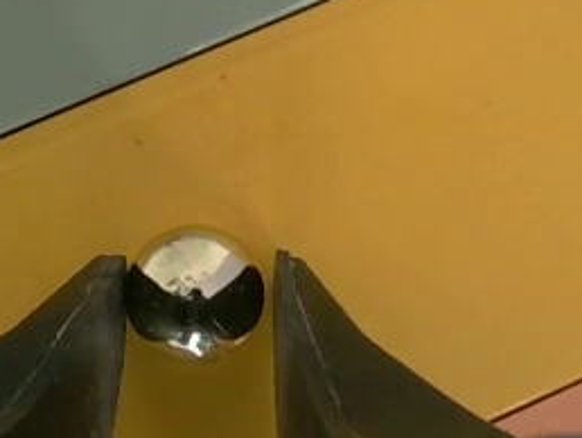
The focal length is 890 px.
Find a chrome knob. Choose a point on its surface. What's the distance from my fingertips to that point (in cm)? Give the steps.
Where the fingertips would meet: pixel (197, 263), depth ≈ 14.9 cm
Chrome knob: pixel (192, 287), depth ≈ 13.4 cm
Ahead = object depth - fingertip depth = 13.4 - 14.9 = -1.5 cm
Right of the fingertips ≈ 0.0 cm
Down from the fingertips ≈ 0.2 cm
Distance = sqrt(ahead^2 + right^2 + down^2) = sqrt((-1.5)^2 + 0.0^2 + 0.2^2) = 1.5 cm
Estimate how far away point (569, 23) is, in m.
0.15
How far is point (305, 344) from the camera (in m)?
0.10
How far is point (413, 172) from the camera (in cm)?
14.7
